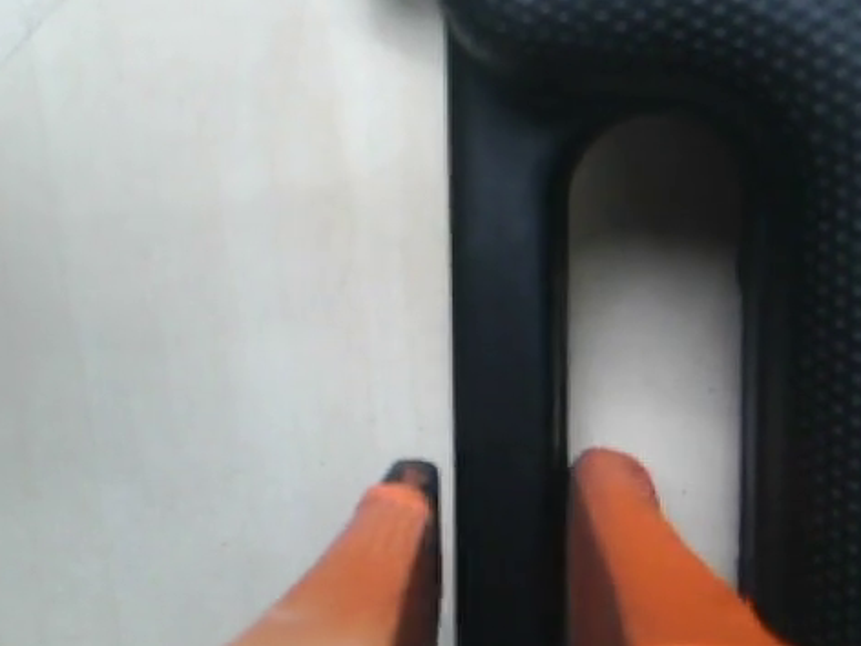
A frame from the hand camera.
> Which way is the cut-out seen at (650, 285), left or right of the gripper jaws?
Right.
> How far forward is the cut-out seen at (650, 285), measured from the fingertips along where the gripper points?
0.029 m.
